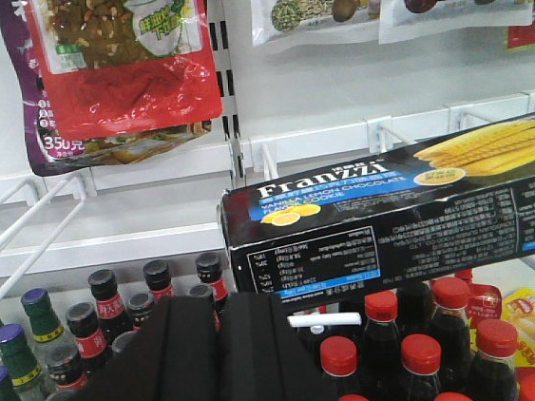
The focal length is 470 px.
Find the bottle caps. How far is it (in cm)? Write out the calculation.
Position in the image: (422, 354)
Endpoints: (421, 334), (421, 374)
Apparent size = 374 − 334 = 40 px
True size ≈ 3.3 cm
Depth = focal length × true size / apparent size = 470 × 3.3 / 40 = 38.8 cm
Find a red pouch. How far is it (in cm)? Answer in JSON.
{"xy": [132, 89], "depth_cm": 40.1}
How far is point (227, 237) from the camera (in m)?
0.223
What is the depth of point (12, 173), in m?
0.522
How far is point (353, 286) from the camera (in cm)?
21.4
